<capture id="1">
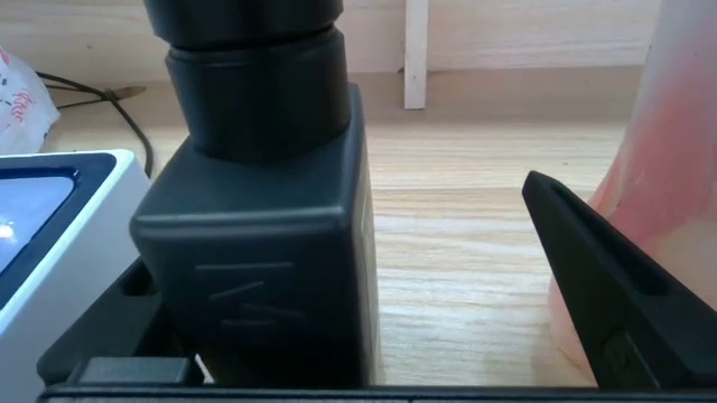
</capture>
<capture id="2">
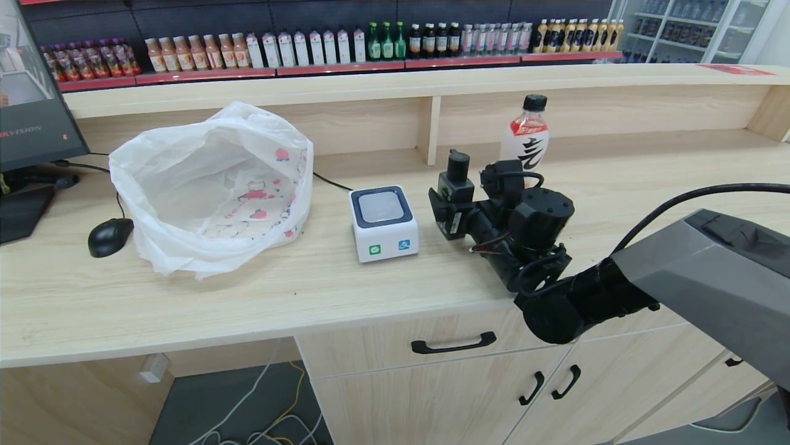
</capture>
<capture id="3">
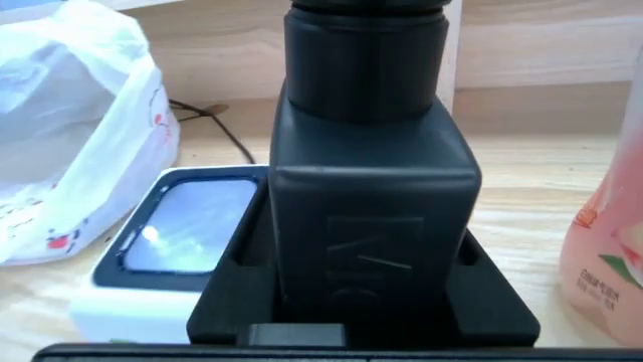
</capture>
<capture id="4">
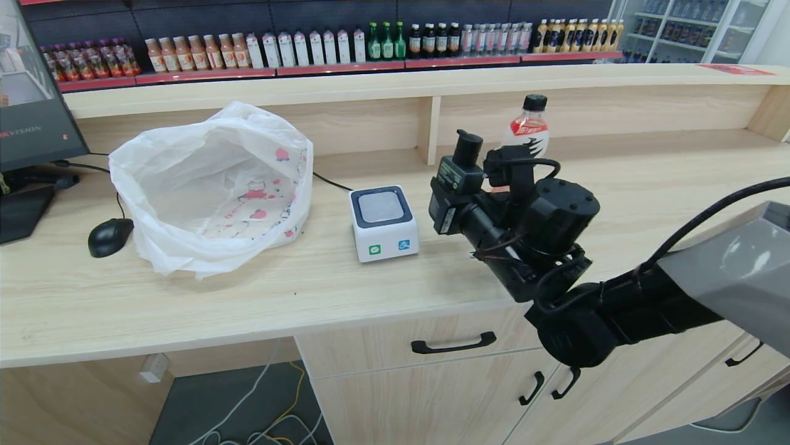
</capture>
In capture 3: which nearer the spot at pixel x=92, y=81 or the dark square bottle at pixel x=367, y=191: dark square bottle at pixel x=367, y=191
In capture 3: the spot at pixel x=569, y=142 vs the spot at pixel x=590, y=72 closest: spot at pixel x=569, y=142
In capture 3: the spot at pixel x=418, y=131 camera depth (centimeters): 6.7
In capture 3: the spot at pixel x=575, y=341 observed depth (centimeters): 16.6
